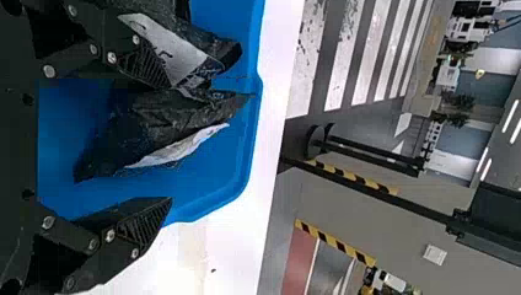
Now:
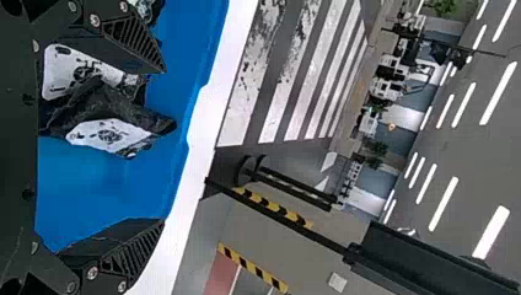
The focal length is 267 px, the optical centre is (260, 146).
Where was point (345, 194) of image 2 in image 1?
[425, 159]
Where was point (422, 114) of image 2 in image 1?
[519, 53]
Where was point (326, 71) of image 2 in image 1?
[392, 20]
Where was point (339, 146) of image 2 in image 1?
[414, 106]
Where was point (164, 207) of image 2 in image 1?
[239, 172]
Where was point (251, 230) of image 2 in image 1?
[327, 203]
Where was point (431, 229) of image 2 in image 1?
out of view
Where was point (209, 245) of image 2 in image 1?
[287, 222]
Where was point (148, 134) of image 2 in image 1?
[203, 57]
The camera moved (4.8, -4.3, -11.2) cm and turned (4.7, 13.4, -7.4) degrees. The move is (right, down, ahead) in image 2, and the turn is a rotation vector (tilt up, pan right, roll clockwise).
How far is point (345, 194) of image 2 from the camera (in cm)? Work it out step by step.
Match in image 1: (425, 159)
Lens distortion: small
Without the rotation = (425, 159) rotated by (-4.7, -13.4, 7.4) degrees = (346, 194)
Disparity in x = 346 − 345 = 1 px, too small to triangulate
Depth ≈ 1222.7 cm
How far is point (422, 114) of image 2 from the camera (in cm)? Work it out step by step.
Match in image 1: (519, 53)
Lens distortion: small
Without the rotation = (519, 53) rotated by (-4.7, -13.4, 7.4) degrees = (422, 114)
Disparity in x = 422 − 422 = 0 px, too small to triangulate
Depth ≈ 1157.9 cm
